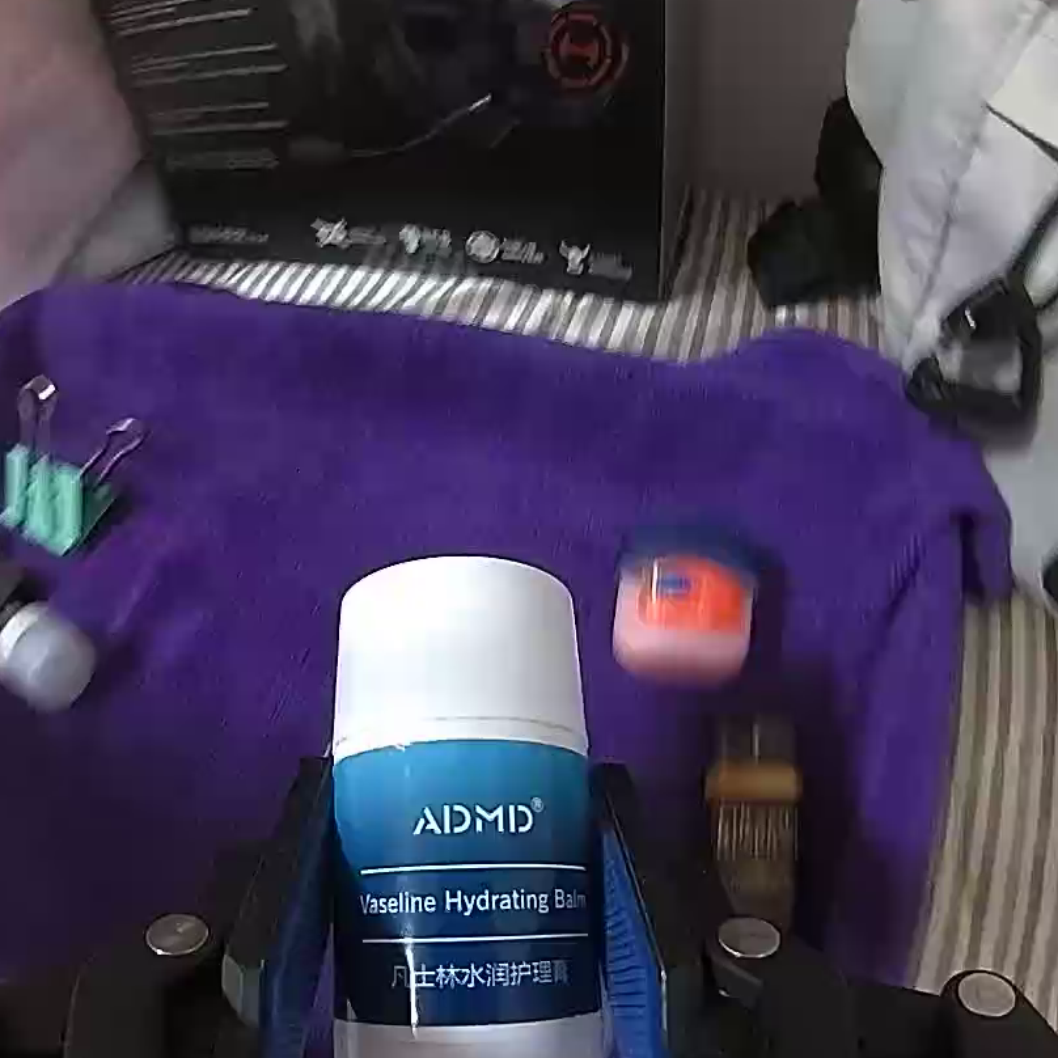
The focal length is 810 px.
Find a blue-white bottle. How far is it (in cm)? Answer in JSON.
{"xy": [472, 1025], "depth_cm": 8.7}
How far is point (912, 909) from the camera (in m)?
0.128
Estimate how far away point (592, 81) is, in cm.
20.7
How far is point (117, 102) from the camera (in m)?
0.269
